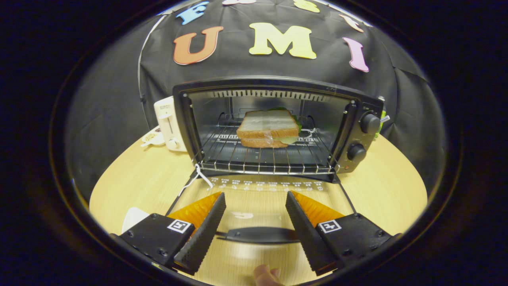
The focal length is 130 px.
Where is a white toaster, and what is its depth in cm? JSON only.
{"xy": [164, 105], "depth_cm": 21.9}
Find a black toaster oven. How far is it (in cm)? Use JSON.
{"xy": [335, 111], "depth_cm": 17.6}
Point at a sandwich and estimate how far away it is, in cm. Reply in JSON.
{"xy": [268, 129], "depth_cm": 19.6}
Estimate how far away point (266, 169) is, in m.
0.21
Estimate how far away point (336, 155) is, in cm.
19.3
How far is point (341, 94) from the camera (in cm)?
12.7
